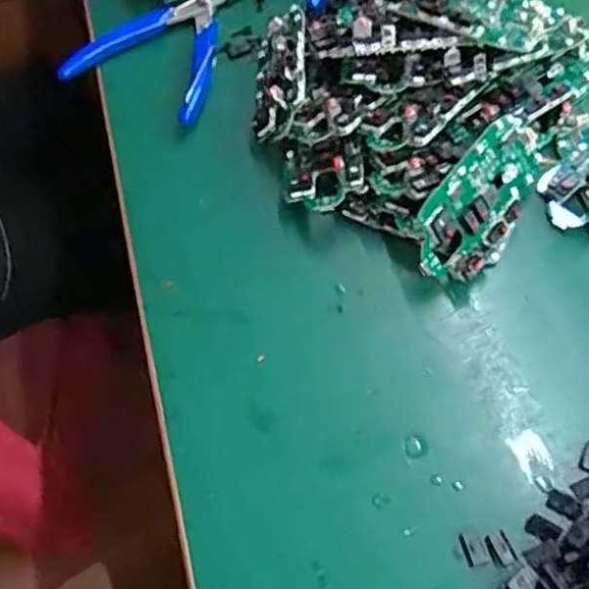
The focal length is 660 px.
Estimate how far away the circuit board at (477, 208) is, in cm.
34.9
